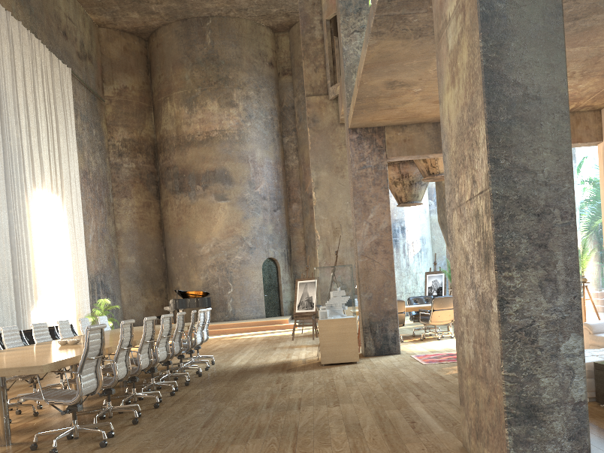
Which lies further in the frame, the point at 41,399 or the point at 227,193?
the point at 227,193

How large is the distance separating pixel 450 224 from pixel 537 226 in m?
1.06

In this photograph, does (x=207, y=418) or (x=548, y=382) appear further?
(x=207, y=418)

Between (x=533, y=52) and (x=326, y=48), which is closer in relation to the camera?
(x=533, y=52)

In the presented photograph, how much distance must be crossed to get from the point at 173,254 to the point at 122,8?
879cm

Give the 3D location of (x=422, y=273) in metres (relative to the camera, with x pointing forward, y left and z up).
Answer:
(25.26, -4.63, -1.82)

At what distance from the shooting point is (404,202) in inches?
808

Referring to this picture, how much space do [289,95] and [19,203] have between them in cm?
1328

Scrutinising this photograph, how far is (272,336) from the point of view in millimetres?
18736

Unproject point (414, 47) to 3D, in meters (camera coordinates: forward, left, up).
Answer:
(7.83, -1.28, 2.02)

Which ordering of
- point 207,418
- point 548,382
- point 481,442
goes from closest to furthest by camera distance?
point 548,382, point 481,442, point 207,418

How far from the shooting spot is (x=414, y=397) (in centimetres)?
662

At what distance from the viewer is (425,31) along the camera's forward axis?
7368 millimetres

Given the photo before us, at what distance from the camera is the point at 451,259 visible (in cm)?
454

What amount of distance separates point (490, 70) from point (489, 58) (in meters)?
0.07

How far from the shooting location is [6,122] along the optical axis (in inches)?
645

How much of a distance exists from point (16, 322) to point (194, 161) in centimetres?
1093

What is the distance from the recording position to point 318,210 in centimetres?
1826

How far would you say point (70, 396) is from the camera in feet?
18.0

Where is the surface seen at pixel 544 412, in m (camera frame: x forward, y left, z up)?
(3.38, -1.28, -0.98)

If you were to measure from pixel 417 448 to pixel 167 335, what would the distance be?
4.76 m

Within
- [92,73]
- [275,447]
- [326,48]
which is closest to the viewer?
[275,447]

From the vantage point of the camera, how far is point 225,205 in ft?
81.6
